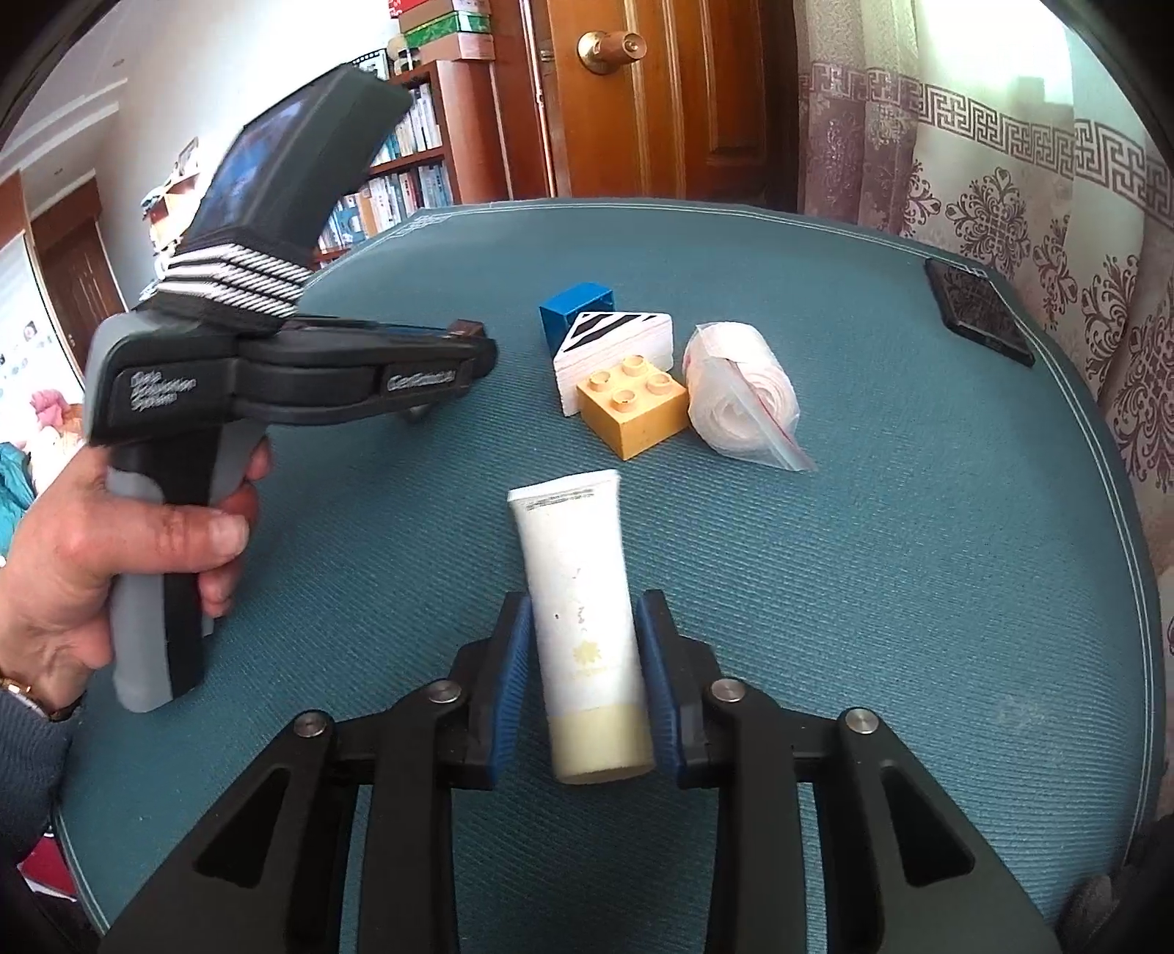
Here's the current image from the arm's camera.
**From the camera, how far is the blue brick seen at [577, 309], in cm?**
19.2 cm.

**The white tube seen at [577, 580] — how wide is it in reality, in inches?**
1.0 in.

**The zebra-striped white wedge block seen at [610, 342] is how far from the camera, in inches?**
6.9 in.

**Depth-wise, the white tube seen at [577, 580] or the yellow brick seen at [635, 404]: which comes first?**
The white tube.

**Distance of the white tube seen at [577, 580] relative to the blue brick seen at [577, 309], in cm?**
13.2 cm.

